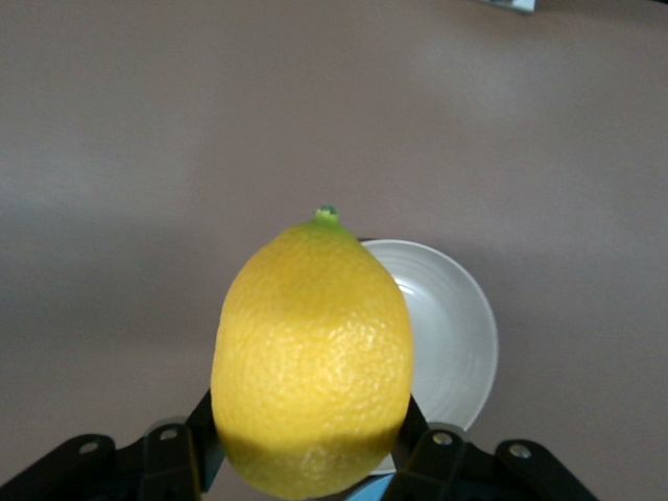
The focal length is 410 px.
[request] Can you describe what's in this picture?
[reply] A black gripper holds a yellow lemon in front of a round white dish on a plain greyish surface.
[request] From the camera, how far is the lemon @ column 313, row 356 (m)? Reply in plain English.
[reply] I'd estimate 0.105 m.
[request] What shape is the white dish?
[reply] The white dish is round.
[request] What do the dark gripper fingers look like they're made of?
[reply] Black plastic, with metal screws
